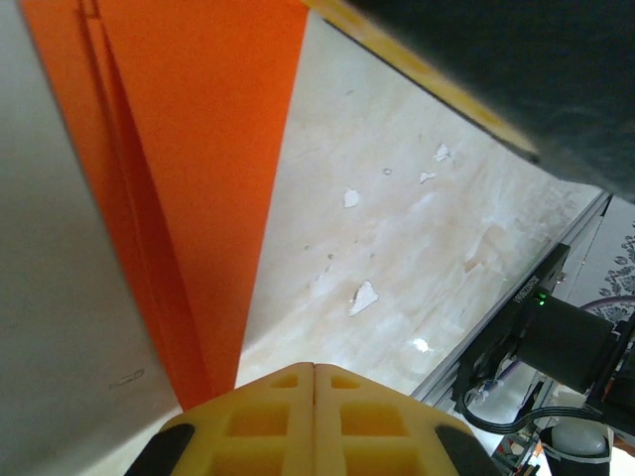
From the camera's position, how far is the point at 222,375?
0.310ft

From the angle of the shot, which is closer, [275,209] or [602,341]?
[275,209]

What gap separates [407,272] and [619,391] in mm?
228

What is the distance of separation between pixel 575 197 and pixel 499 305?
0.468 feet

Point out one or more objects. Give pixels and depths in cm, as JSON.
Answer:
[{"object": "layered paper", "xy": [197, 149], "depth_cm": 6.8}]

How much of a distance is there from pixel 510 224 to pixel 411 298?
4.14 inches

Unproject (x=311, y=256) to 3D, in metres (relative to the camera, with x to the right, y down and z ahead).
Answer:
(0.000, 0.004, 0.105)

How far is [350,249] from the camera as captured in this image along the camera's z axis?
117 millimetres

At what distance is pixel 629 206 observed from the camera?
1.680 ft

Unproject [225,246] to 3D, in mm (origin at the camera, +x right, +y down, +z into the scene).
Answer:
(-18, 1, 81)

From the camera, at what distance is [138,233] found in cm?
6.7

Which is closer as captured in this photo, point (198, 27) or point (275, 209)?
point (198, 27)

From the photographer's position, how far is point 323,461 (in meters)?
0.056

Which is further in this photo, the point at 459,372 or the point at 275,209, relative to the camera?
the point at 459,372

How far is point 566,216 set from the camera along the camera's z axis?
0.349 metres

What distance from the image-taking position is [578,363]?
11.42 inches

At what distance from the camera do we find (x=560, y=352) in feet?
0.981

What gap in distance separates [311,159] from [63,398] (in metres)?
0.069
